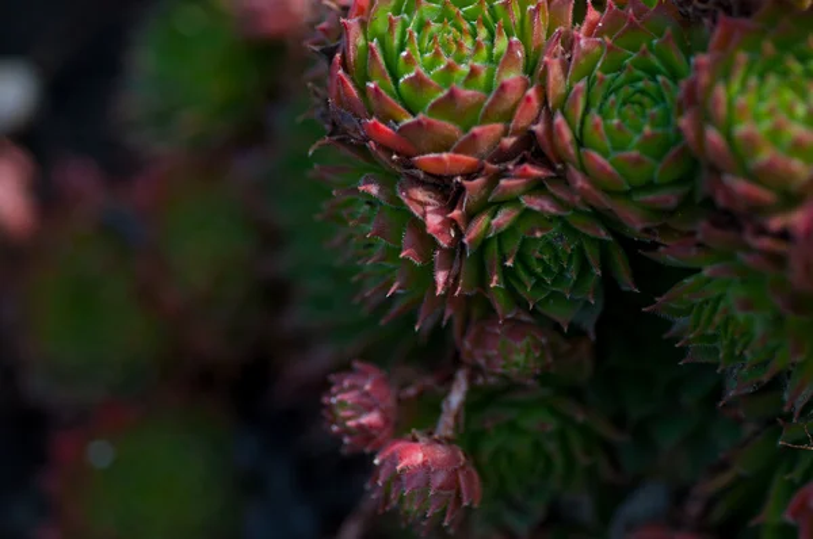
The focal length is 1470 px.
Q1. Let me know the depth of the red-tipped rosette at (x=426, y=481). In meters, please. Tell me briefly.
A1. The estimated depth of the red-tipped rosette at (x=426, y=481) from the camera is 0.249 meters.

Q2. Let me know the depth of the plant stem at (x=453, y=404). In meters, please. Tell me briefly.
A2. The estimated depth of the plant stem at (x=453, y=404) from the camera is 0.263 meters.

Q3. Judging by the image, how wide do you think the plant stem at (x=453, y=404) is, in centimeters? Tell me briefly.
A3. A gripper closing on the plant stem at (x=453, y=404) needs an opening of about 0.4 centimeters.

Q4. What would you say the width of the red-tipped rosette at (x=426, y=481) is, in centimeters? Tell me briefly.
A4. The breadth of the red-tipped rosette at (x=426, y=481) is about 1.9 centimeters.

